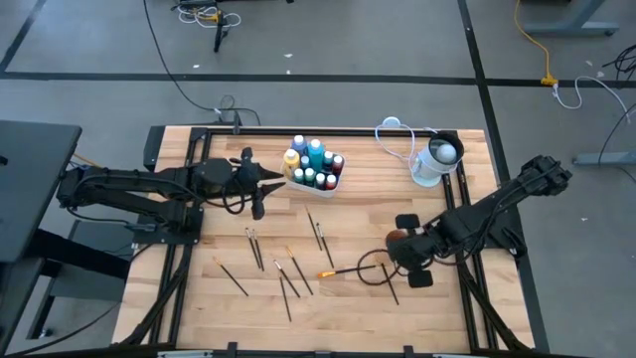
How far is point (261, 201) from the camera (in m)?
0.761
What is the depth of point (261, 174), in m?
0.811
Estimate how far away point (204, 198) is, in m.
0.748
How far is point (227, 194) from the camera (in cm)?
75.8
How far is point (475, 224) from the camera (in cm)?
64.4
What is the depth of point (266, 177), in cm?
83.4
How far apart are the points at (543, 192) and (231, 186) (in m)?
0.687
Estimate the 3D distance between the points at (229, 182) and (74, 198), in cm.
33.5
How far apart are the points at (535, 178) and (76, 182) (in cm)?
99.6
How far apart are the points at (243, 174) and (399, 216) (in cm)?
41.4
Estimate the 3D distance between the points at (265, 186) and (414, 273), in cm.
42.3
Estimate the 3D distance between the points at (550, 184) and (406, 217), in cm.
31.8
